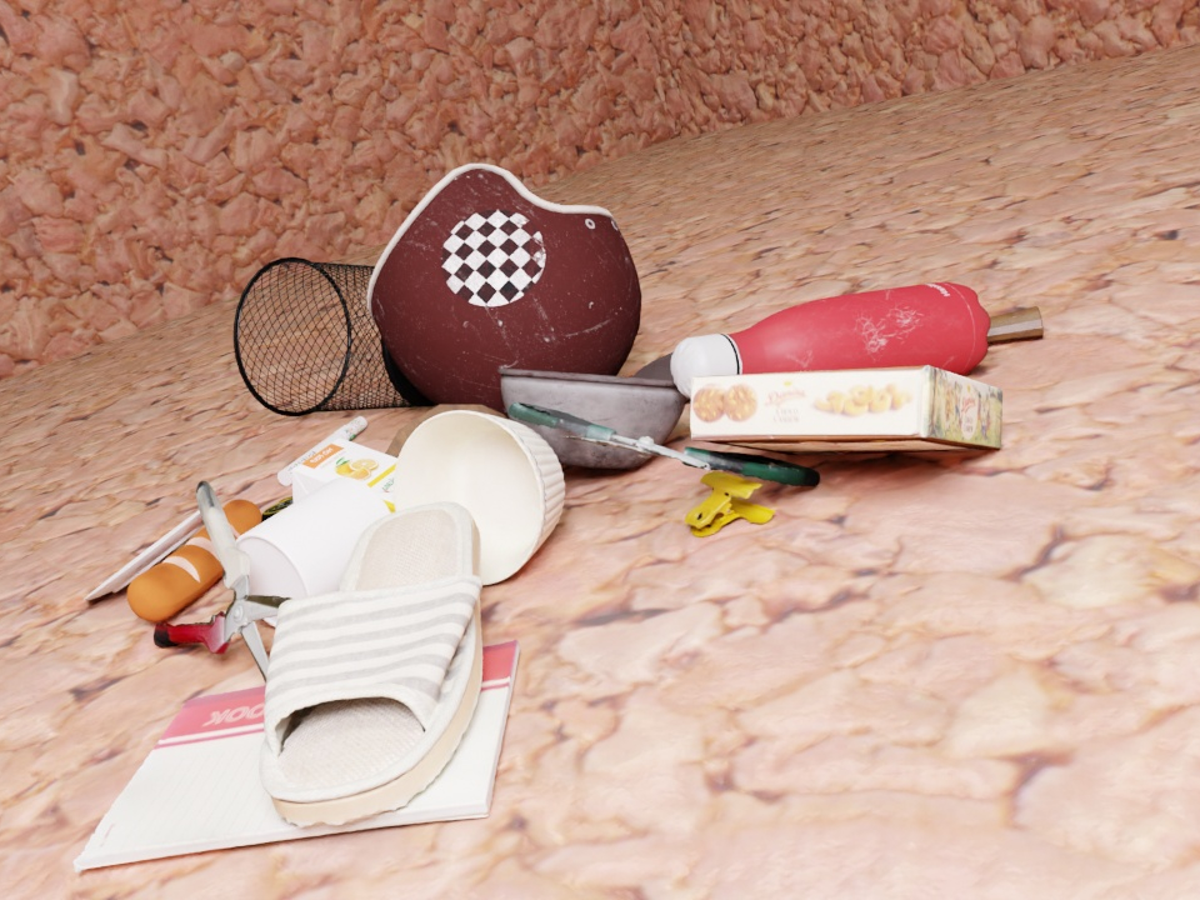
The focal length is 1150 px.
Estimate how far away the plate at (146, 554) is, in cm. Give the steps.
Edges: (88, 602), (201, 516)
Actual size across the line of sight ~ 11.6 cm
Size in the image = sqrt((201 - 88)**2 + (602 - 516)**2) = 142 px
Distance = focal length * actual size / size in the image = 1150 * 11.6 / 142 = 93.9 cm
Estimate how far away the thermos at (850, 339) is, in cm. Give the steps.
Edges: (671, 353), (989, 327)
Actual size across the line of sight ~ 22.9 cm
Size in the image = sqrt((989 - 671)**2 + (353 - 327)**2) = 319 px
Distance = focal length * actual size / size in the image = 1150 * 22.9 / 319 = 82.6 cm
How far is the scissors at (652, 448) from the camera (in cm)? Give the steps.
Edges: (507, 411), (819, 482)
Actual size across the line of sight ~ 20.7 cm
Size in the image = sqrt((819 - 507)**2 + (482 - 411)**2) = 320 px
Distance = focal length * actual size / size in the image = 1150 * 20.7 / 320 = 74.4 cm
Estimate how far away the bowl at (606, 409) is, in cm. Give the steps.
Edges: (502, 398), (684, 408)
Actual size across the line of sight ~ 13.8 cm
Size in the image = sqrt((684 - 502)**2 + (408 - 398)**2) = 182 px
Distance = focal length * actual size / size in the image = 1150 * 13.8 / 182 = 87.2 cm
